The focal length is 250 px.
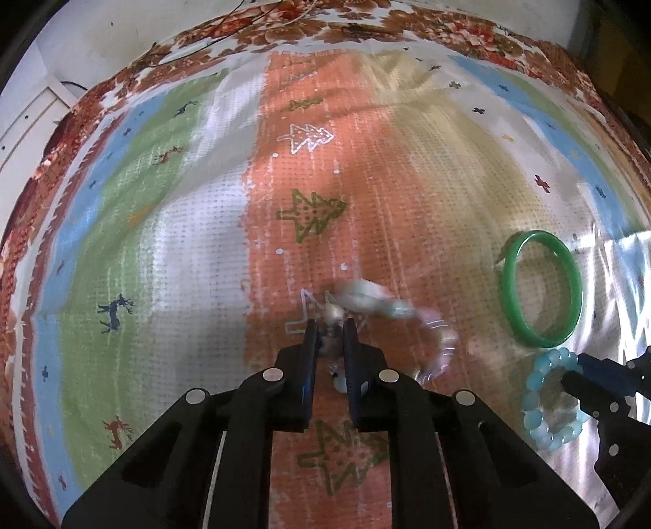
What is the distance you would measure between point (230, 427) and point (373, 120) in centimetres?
22.4

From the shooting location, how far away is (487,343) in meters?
0.10

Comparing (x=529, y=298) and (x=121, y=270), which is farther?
(x=121, y=270)

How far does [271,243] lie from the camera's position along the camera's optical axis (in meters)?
0.14

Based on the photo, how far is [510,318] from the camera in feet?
0.36

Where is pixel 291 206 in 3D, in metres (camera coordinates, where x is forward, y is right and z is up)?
(0.148, -0.024, 0.038)

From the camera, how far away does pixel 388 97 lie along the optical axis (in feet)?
0.68

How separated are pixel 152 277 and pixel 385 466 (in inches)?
6.61

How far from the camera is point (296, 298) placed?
0.12m

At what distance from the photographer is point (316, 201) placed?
14.9cm

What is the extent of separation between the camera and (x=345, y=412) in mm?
99

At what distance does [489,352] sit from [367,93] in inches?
9.93

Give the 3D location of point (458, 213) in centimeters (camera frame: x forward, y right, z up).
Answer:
(13.8, 8.0, 3.5)

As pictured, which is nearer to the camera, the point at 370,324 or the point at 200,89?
the point at 370,324

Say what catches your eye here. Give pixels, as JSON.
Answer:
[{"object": "green bangle", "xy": [541, 289]}]

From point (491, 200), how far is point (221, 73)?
407 mm

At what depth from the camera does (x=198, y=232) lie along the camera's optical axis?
142 mm

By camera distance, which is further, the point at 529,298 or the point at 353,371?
the point at 529,298
